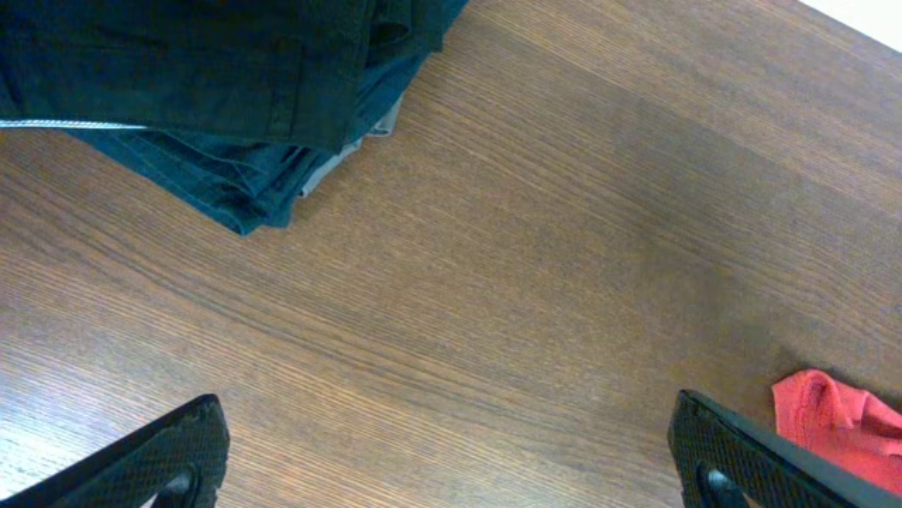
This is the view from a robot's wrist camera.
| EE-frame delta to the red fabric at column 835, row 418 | Right: 27.8 cm, down: 17.8 cm and forward: 17.3 cm |
